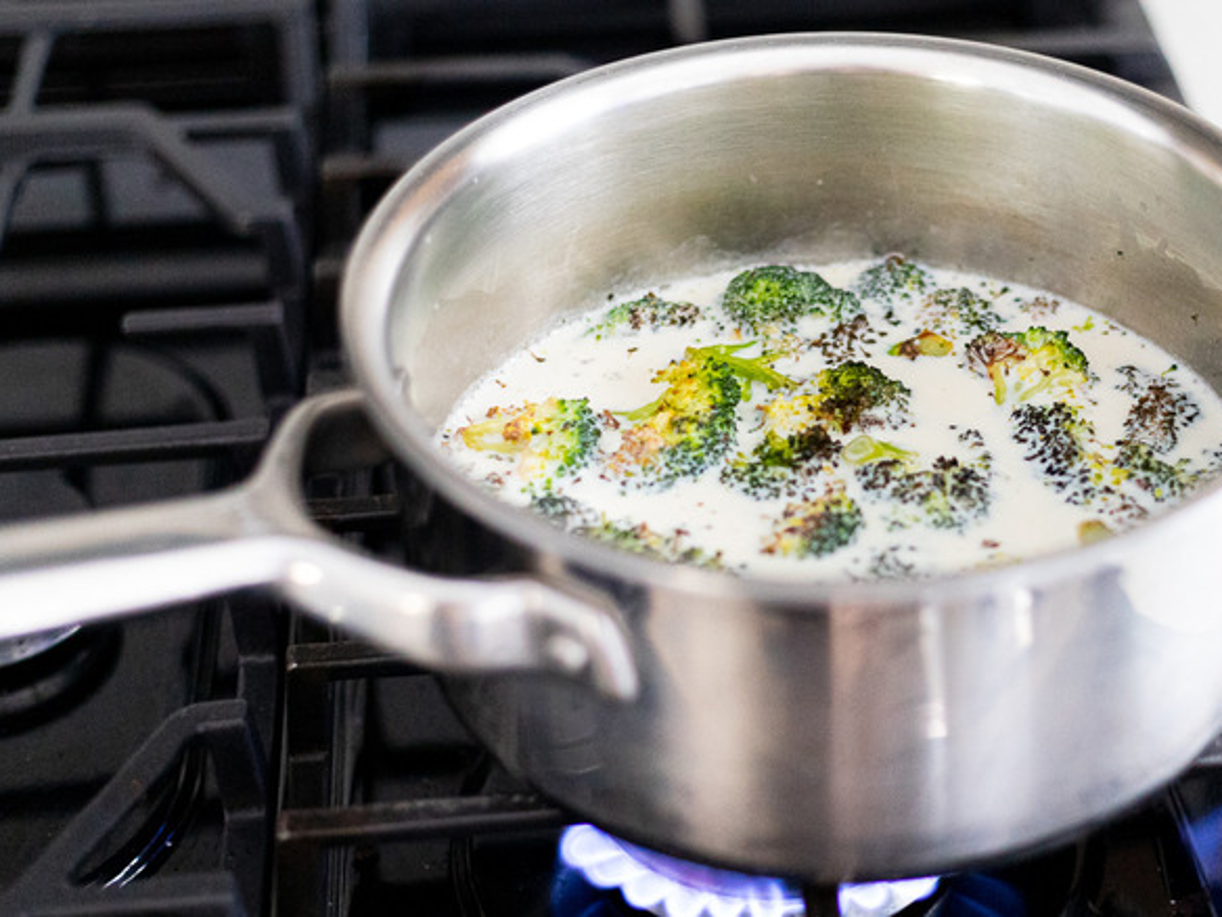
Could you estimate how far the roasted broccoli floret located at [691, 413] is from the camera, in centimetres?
I'd estimate 53.1 centimetres.
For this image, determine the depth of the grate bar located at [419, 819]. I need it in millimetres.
I'd say 446 millimetres.
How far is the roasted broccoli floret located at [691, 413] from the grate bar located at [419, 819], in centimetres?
Around 12.4 centimetres.
